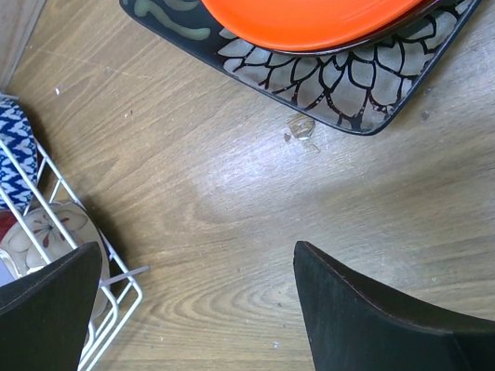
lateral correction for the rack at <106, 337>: left
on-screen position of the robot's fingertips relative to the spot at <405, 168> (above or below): below
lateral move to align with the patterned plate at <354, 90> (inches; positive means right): 3
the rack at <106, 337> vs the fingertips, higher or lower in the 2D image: lower
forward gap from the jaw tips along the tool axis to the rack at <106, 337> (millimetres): 52
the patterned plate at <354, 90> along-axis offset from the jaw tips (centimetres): 7
